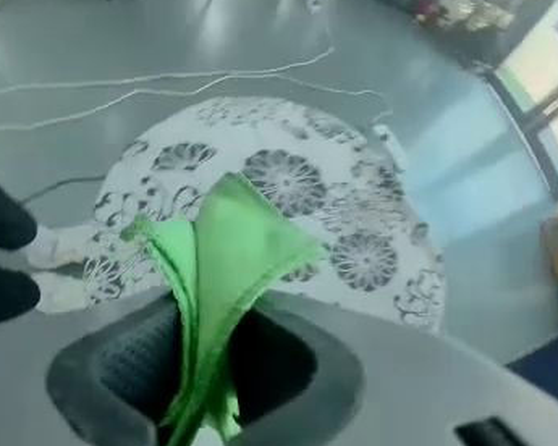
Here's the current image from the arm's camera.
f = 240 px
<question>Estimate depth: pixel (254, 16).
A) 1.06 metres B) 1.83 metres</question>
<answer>A)</answer>
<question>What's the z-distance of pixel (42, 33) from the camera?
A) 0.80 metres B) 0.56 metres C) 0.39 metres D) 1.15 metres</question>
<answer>B)</answer>
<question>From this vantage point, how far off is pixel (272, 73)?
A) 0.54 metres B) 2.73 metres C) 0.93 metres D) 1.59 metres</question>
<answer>C)</answer>
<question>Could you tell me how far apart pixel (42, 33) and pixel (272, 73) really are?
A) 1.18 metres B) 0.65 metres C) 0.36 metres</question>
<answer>A)</answer>
